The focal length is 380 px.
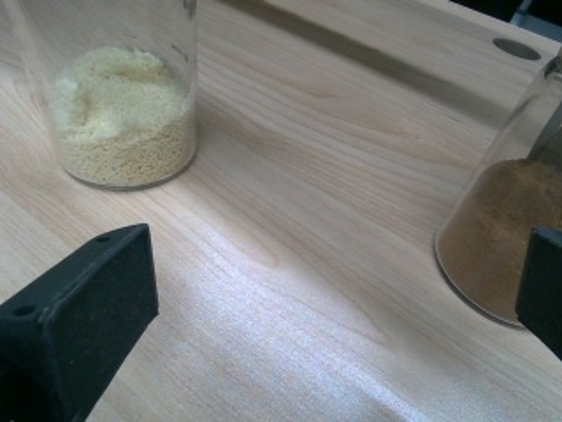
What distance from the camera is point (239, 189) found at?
0.17m

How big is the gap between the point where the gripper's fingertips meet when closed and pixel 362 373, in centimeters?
4.7

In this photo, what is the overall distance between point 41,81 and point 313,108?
0.459 ft

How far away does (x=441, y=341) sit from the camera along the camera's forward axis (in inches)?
5.15

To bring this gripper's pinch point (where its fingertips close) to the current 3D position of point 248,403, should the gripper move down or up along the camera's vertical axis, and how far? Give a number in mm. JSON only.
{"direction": "down", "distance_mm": 48}

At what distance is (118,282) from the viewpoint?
7.5cm

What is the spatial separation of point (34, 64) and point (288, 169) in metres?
0.10

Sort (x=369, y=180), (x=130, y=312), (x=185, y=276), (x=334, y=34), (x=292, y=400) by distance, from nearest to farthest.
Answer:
(x=130, y=312)
(x=292, y=400)
(x=185, y=276)
(x=369, y=180)
(x=334, y=34)

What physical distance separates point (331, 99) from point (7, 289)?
0.19 m

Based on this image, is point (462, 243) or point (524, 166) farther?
point (462, 243)

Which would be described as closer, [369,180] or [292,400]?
[292,400]

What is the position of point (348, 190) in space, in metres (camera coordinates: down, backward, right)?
(-0.010, -0.180, 0.032)

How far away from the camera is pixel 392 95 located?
256 mm

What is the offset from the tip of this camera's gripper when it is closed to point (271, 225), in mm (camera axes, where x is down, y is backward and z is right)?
(0, -45, -19)

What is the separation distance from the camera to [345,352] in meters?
0.12

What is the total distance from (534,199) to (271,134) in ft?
0.42

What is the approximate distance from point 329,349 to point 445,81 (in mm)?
243

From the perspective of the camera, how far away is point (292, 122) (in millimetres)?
214

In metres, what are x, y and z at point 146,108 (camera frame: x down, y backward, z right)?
(-0.037, -0.139, -0.048)

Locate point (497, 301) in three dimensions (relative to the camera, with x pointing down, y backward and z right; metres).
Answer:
(0.033, -0.134, 0.079)

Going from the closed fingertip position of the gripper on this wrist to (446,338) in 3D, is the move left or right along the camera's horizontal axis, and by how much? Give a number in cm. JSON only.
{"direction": "right", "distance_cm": 4.4}

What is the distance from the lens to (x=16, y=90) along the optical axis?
7.70 inches

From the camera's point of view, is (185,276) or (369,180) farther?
(369,180)

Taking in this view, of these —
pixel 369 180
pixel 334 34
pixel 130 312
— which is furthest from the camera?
pixel 334 34

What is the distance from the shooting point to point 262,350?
120 mm

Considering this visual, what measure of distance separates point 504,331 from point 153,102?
0.15m

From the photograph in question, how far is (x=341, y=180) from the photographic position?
184 millimetres
